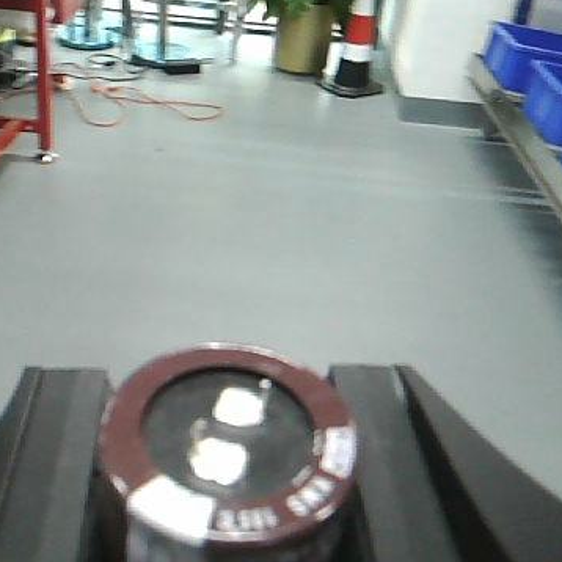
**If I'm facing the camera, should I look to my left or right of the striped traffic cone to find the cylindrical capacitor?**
Right.

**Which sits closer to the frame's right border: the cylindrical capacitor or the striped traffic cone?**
The striped traffic cone.

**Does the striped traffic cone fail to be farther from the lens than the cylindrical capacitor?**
No.

